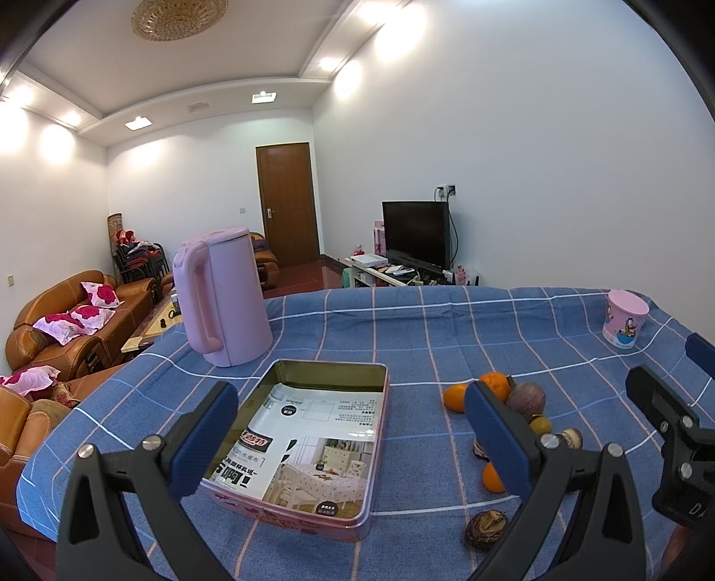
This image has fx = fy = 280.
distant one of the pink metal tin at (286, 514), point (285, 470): Point (285, 470).
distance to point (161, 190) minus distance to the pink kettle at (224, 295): 281.9 cm.
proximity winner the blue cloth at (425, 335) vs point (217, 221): The blue cloth at (425, 335).
